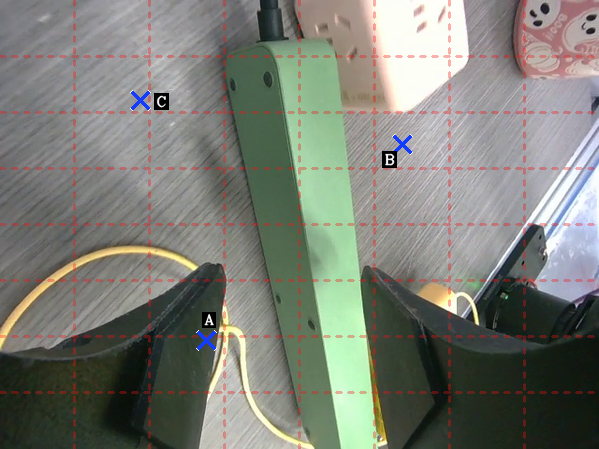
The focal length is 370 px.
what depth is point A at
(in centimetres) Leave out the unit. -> 11.7
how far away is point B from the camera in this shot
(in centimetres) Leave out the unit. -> 25.1
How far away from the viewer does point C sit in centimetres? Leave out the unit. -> 14.9
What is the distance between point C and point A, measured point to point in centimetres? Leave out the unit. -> 10.0
